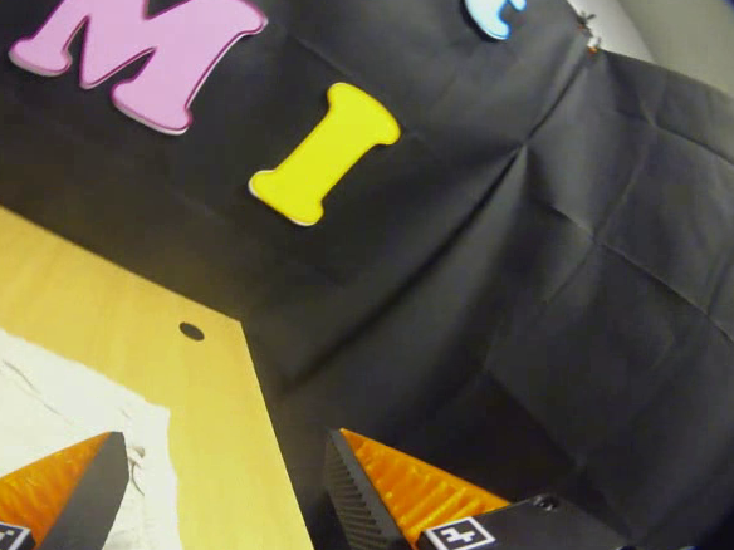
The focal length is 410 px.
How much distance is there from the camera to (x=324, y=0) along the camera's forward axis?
0.390m

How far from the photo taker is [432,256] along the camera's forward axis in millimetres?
679

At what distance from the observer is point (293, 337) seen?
678 millimetres

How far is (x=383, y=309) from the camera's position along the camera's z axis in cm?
69.0

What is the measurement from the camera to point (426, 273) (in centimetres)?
68.3

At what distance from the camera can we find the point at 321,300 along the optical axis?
668mm

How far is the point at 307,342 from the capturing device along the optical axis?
2.248 ft

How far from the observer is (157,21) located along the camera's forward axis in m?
0.325
